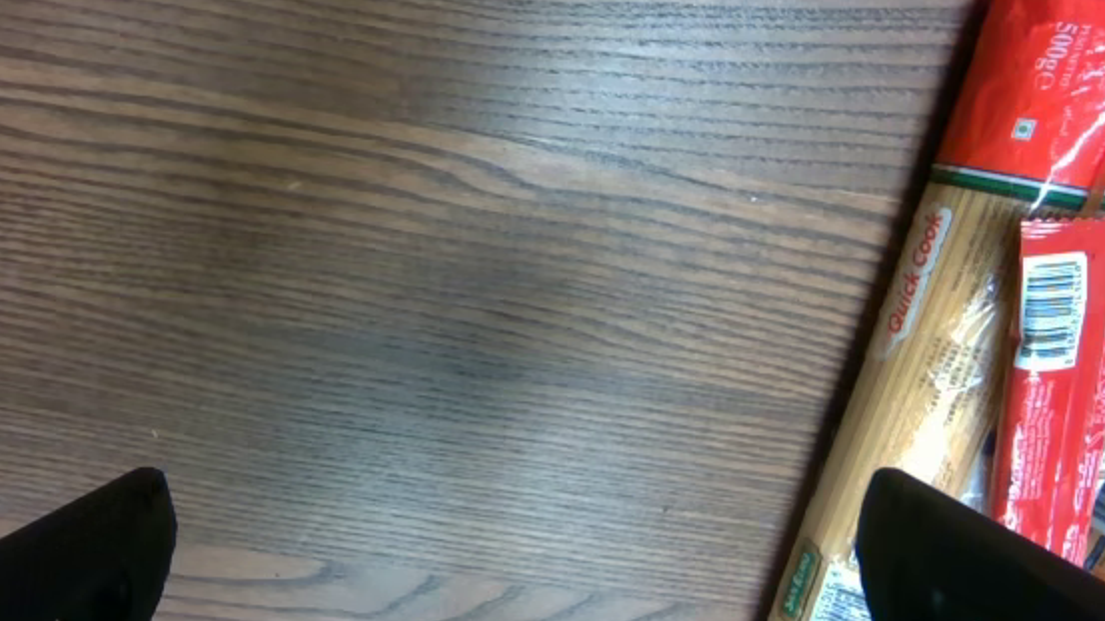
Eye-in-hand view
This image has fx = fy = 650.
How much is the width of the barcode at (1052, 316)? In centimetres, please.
1.7 cm
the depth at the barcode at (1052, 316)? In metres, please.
0.176 m
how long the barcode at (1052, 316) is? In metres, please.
0.033 m
